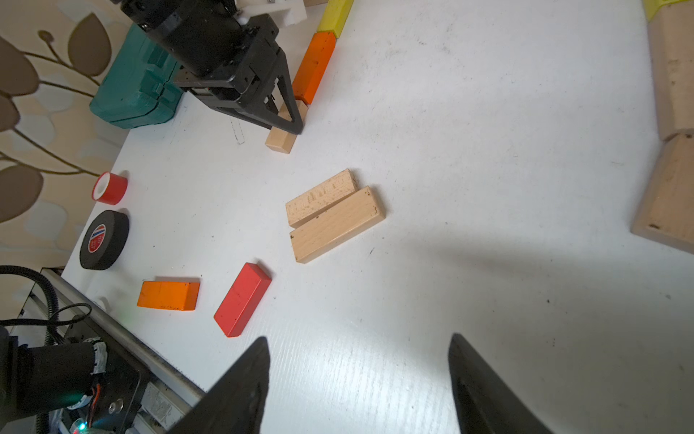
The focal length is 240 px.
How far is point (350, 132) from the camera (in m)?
0.264
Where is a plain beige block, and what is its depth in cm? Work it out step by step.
Location: (304, 207)
Opposite edges: (287, 218), (353, 178)
Size in the image = sqrt((353 - 287)^2 + (218 - 178)^2) = 77 px
Physical size: about 7.6 cm
Distance = focal length * physical size / size in the image = 240 * 7.6 / 77 = 23.7 cm
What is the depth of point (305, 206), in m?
0.242
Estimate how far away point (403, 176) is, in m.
0.224
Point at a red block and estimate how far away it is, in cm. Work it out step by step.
Location: (239, 303)
Opposite edges: (228, 292), (255, 308)
Size in the image = sqrt((255 - 228)^2 + (308 - 292)^2) = 31 px
Physical size: about 3.3 cm
Distance = focal length * physical size / size in the image = 240 * 3.3 / 31 = 25.5 cm
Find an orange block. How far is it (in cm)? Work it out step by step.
Location: (319, 51)
Opposite edges: (299, 99), (327, 31)
Size in the image = sqrt((327 - 299)^2 + (99 - 31)^2) = 74 px
Physical size: about 9.4 cm
Distance = focal length * physical size / size in the image = 240 * 9.4 / 74 = 30.5 cm
